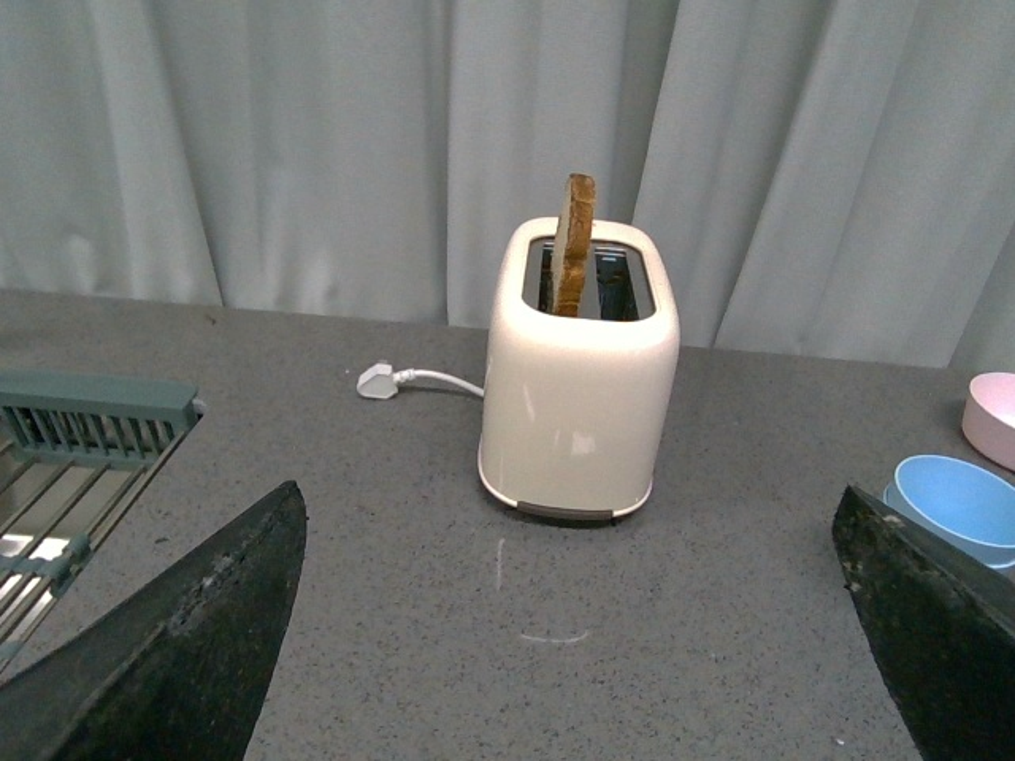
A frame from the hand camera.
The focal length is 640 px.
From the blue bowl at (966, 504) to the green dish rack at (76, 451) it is 0.741m.
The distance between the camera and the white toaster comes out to 0.417m.
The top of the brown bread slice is 0.235m above the tabletop.
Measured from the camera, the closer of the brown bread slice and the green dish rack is the brown bread slice.
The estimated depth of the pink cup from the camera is 0.569m.
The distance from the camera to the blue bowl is 0.427m.
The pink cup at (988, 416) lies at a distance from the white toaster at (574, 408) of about 0.421m.
